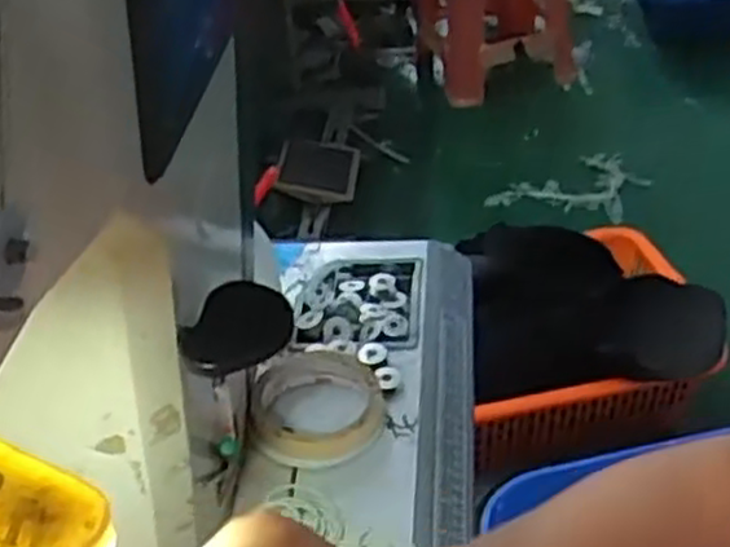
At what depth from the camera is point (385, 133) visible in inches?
98.25

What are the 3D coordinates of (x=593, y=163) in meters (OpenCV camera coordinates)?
(0.567, -0.273, 2.336)

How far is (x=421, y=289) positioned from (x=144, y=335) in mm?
401

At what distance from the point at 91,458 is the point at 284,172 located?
2012mm

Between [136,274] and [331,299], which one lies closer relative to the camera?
[136,274]

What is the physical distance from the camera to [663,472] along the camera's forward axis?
0.427 meters

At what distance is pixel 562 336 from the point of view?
1489 millimetres

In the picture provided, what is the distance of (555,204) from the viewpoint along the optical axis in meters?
2.176

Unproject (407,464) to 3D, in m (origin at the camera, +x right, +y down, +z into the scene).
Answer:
(0.028, 0.127, 0.616)

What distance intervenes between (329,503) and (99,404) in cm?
21.4

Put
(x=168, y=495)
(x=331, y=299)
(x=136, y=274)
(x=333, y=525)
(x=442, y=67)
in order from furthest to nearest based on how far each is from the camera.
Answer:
(x=442, y=67) → (x=331, y=299) → (x=333, y=525) → (x=168, y=495) → (x=136, y=274)

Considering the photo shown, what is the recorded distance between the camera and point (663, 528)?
402mm

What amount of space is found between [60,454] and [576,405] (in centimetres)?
116.5

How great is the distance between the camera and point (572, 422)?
4.989 feet

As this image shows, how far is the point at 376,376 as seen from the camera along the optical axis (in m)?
0.661

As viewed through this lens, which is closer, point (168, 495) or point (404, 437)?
point (168, 495)

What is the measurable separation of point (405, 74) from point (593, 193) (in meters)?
0.938

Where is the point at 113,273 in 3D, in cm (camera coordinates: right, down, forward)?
(-9.9, 0.0, 36.7)

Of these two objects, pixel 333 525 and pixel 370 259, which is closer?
pixel 333 525

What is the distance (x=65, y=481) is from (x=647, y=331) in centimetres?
134.7

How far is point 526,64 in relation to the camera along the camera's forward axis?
8.639ft

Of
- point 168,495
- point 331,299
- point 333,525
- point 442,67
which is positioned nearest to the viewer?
point 168,495

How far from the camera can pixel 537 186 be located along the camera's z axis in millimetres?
2249
